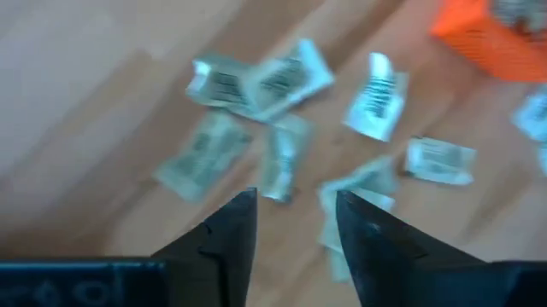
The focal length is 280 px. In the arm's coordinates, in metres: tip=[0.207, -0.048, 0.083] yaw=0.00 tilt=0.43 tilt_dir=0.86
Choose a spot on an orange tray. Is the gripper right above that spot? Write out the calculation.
Orange tray: at (511, 56)
Where the gripper would land: (252, 179)
Error right in the image ~ 0.183 m
Error up in the image ~ 0.089 m
Image right, in the arm's axes = (cos(yaw), sin(yaw)) = (cos(0.00), sin(0.00)) = (1.000, 0.000)
Image up, in the arm's axes = (-sin(yaw), cos(yaw)) = (0.000, 1.000)
Move = error right * image right + error up * image up = 0.183 * (1.000, 0.000) + 0.089 * (0.000, 1.000) = (0.183, 0.089) m
Target = tip + move = (0.207, -0.048) + (0.183, 0.089) = (0.390, 0.041) m
Length of the move = sqrt(0.183**2 + 0.089**2) = 0.203 m
Lined up (within 0.02 m)? 0.203 >= 0.02, so no
